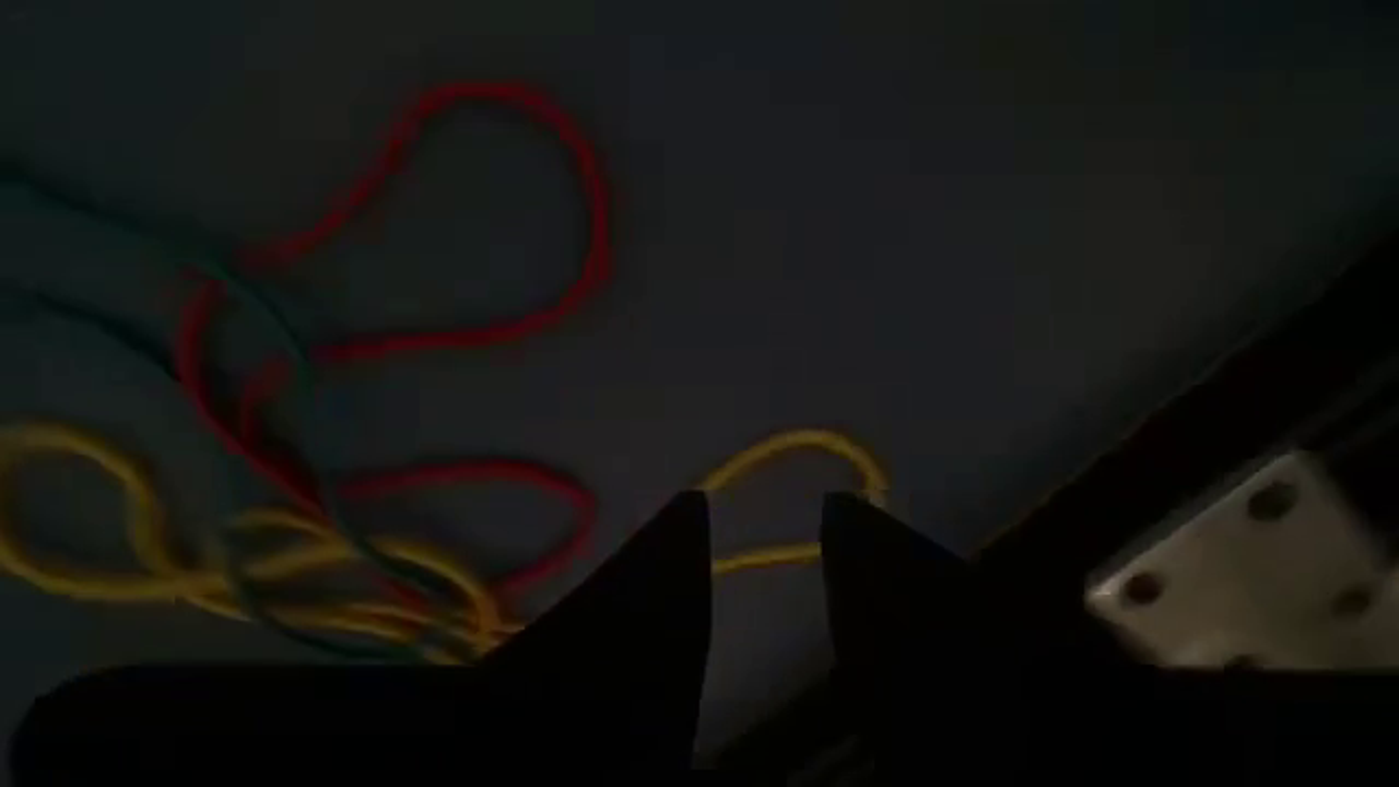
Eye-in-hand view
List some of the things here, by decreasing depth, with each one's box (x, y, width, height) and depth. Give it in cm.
- yellow rope: [0, 422, 890, 229], 15.4 cm
- white plate with holes: [1086, 450, 313, 219], 14.7 cm
- teal rope: [0, 164, 442, 496], 10.5 cm

